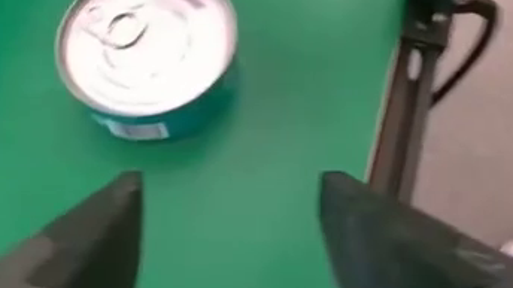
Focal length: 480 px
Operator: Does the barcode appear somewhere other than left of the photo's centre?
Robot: no
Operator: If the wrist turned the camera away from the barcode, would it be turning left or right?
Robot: right
